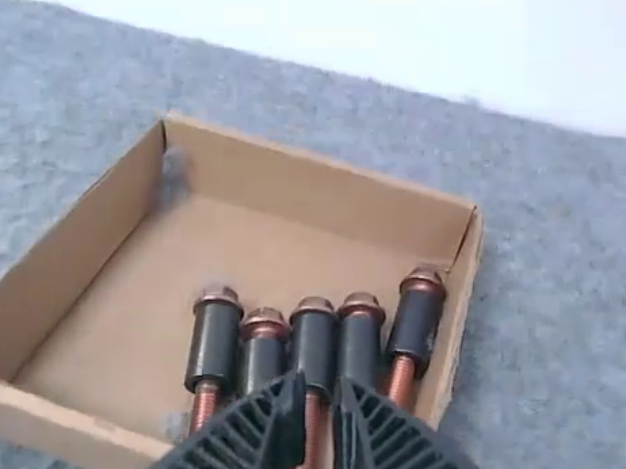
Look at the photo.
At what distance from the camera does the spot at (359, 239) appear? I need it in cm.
Roughly 29.3cm from the viewpoint.

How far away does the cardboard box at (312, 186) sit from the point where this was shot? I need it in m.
It's 0.284m away.

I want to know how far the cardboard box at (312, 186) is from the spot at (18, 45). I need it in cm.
That's roughly 22.9cm.

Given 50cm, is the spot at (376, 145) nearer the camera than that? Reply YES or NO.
YES

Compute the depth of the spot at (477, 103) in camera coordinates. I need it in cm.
I'd say 39.1cm.

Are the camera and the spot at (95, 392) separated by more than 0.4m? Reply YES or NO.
NO

